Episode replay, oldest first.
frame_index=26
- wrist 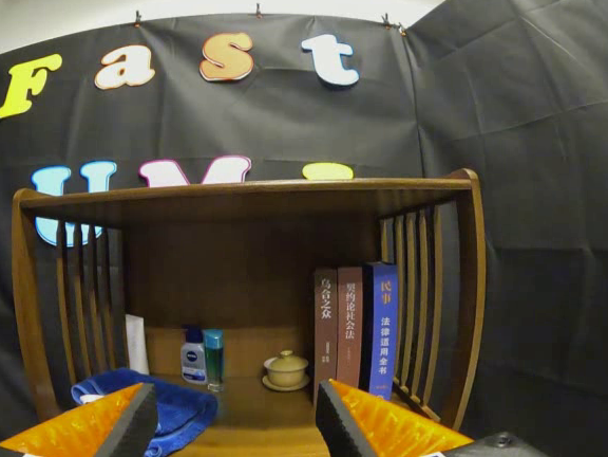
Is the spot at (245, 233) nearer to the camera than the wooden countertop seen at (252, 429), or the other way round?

the wooden countertop seen at (252, 429)

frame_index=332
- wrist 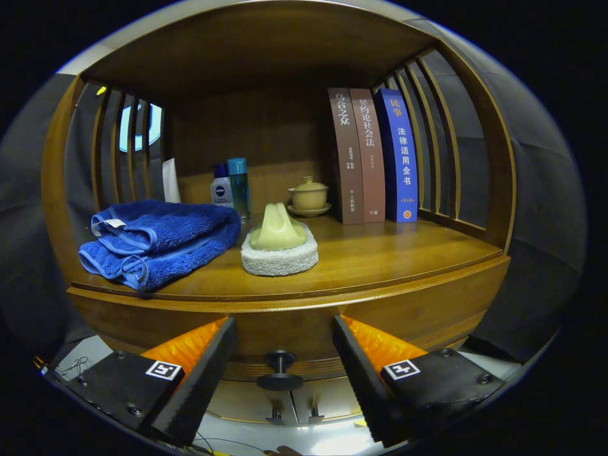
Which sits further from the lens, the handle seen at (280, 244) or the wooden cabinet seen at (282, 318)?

the handle

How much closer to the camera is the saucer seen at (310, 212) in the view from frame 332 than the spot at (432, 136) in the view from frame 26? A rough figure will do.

30 inches

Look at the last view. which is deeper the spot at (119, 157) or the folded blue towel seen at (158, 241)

the spot at (119, 157)

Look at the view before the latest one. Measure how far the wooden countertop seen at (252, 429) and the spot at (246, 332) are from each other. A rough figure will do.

about 11 inches

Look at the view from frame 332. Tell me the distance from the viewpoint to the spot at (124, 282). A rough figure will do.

about 6 inches

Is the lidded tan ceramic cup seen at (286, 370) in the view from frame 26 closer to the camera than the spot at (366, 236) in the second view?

no

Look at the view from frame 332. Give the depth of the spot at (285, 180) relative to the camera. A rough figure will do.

about 18 inches

